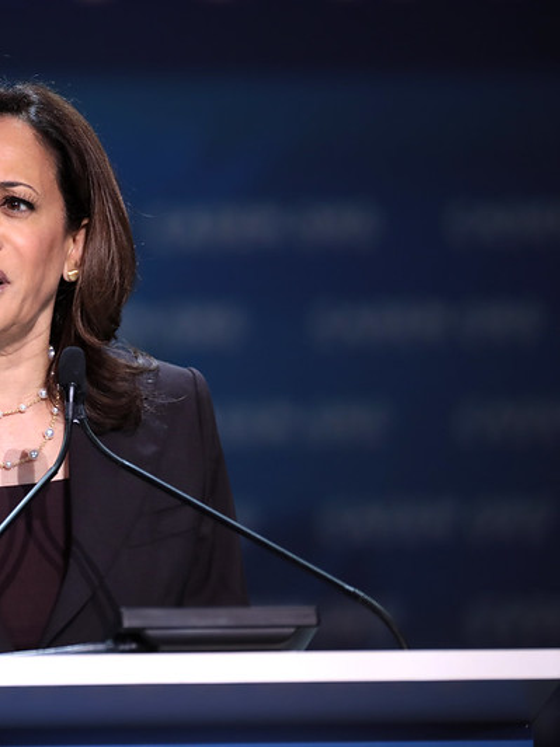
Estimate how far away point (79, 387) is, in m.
7.209
